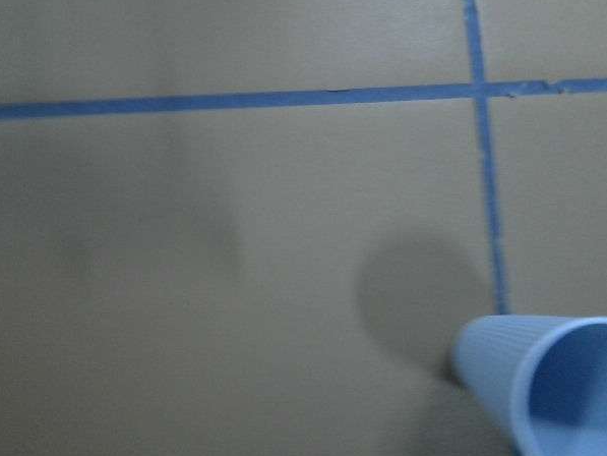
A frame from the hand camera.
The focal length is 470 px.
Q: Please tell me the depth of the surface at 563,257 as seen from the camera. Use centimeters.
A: Somewhere near 32.0 cm.
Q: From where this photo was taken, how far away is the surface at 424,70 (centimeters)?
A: About 32.0 cm.
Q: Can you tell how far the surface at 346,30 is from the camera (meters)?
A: Somewhere near 0.317 m.
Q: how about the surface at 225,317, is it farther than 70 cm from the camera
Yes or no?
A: No
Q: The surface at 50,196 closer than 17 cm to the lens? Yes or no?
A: No
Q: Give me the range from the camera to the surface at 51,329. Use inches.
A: 11.7 in.
